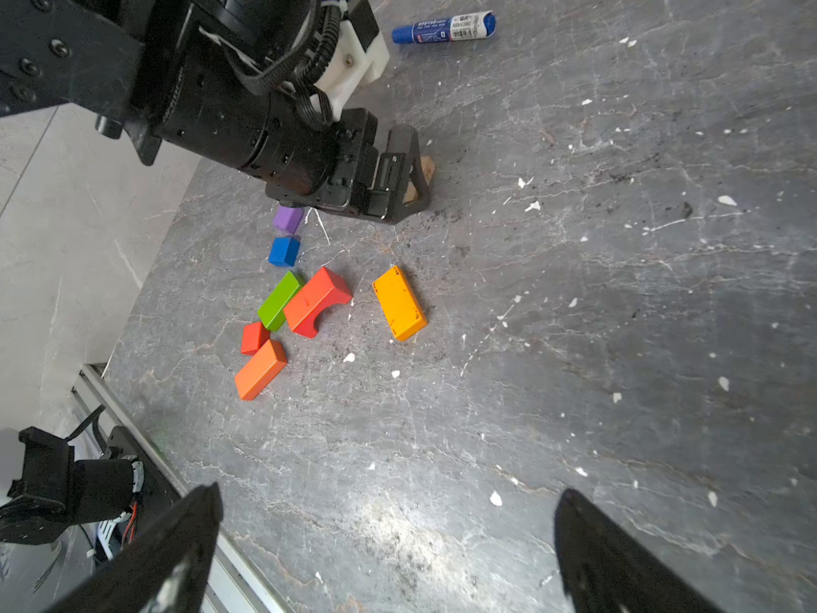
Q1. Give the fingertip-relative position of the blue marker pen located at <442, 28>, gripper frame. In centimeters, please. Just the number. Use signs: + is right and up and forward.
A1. (6.5, 17.0, 38.4)

